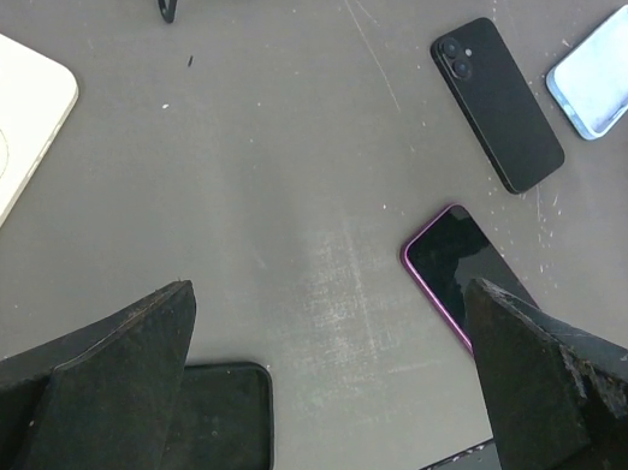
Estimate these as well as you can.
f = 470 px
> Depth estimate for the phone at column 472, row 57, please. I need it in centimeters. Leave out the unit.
39.2
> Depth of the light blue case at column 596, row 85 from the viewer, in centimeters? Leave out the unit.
44.2
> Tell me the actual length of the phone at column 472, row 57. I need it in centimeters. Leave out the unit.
14.4
